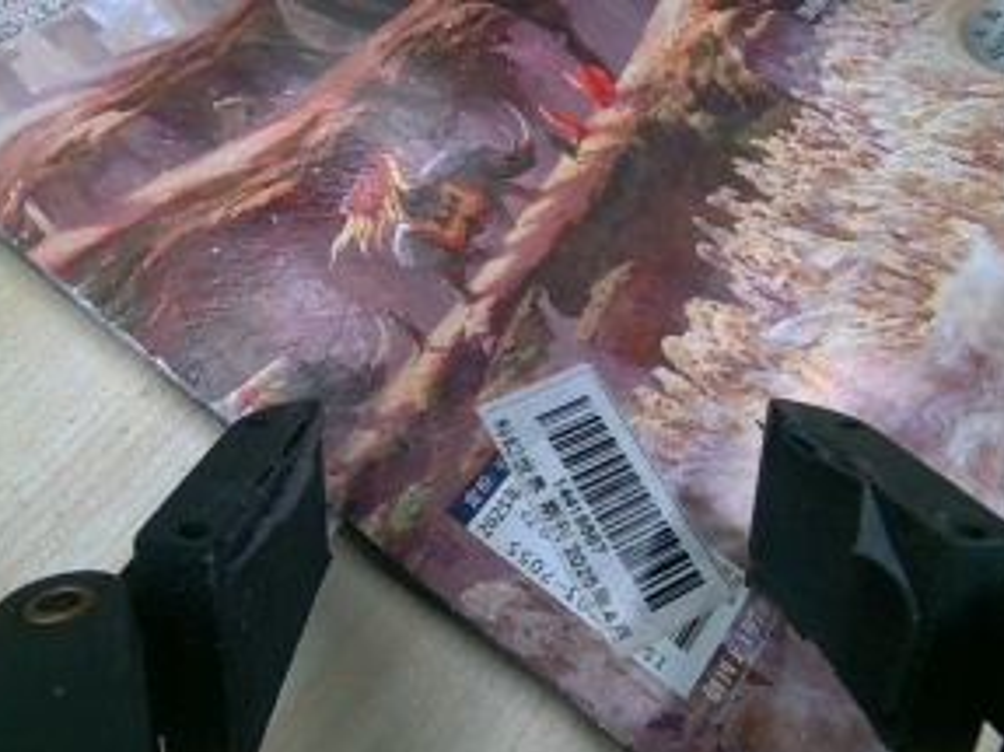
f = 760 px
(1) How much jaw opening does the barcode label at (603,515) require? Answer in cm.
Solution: 2
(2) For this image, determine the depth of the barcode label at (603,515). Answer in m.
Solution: 0.11
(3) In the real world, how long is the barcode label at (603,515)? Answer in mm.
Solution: 40
